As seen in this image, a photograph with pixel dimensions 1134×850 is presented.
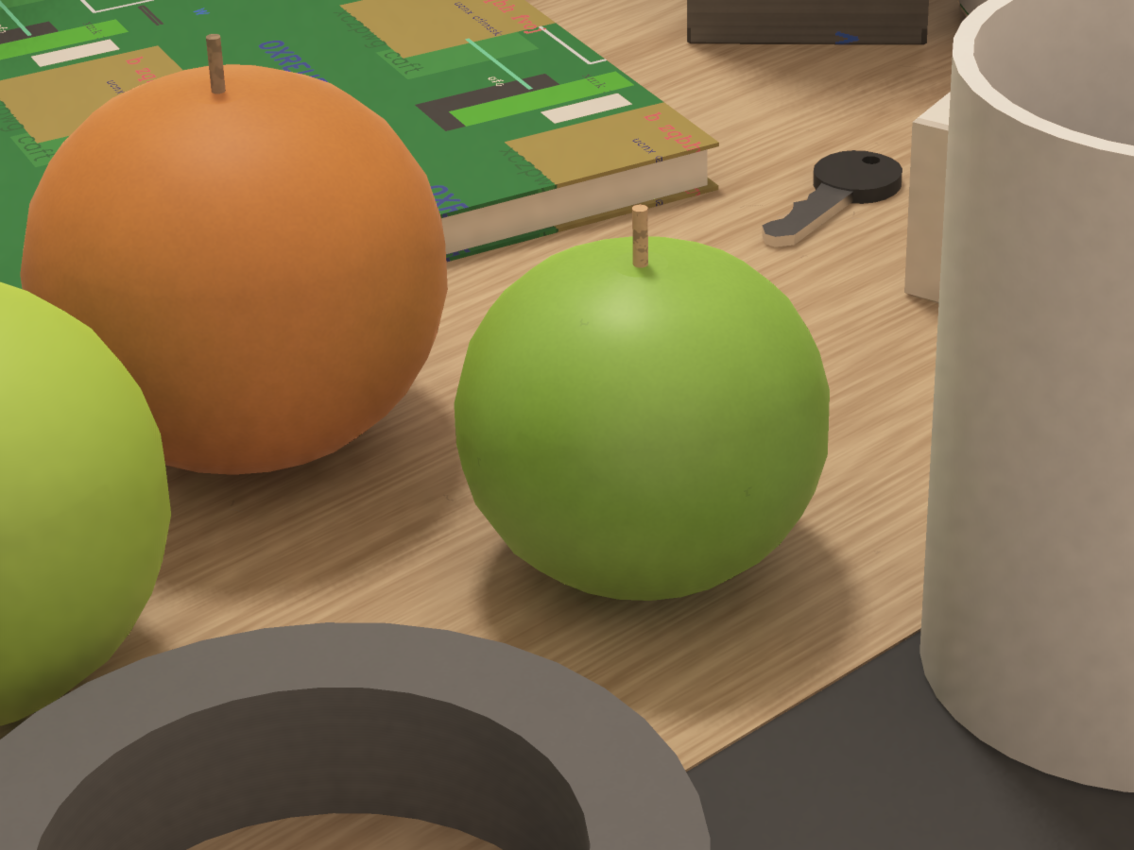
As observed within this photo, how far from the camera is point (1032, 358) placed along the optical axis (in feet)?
1.26

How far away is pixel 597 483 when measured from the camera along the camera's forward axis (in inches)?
16.79

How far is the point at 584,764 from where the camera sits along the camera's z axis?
1.261ft

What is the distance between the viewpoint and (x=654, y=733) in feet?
1.28

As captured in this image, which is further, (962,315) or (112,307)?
(112,307)

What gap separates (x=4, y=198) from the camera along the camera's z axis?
1.868ft

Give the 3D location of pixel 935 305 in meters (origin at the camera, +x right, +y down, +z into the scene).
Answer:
(0.074, -0.024, 0.544)

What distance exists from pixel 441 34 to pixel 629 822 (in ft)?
1.00

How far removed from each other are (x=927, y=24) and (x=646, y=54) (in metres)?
0.07

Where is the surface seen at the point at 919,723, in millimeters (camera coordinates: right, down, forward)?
(56, 47, 430)

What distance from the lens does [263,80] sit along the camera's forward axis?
1.564 feet

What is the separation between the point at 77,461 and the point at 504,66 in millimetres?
242

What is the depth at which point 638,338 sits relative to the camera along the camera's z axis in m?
0.43

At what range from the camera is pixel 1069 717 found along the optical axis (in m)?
0.41

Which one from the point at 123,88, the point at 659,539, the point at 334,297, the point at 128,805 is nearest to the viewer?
the point at 128,805

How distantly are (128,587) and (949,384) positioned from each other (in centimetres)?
12.8

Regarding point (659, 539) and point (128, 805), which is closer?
point (128, 805)

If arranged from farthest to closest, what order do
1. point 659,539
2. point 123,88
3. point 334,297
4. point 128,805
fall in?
point 123,88
point 334,297
point 659,539
point 128,805

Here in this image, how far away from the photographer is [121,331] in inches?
18.03

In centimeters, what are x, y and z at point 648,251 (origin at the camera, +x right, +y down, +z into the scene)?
(1.3, -2.8, 44.3)

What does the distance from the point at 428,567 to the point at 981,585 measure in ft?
0.34

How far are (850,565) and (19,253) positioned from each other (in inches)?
7.42

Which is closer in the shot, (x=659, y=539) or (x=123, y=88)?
(x=659, y=539)
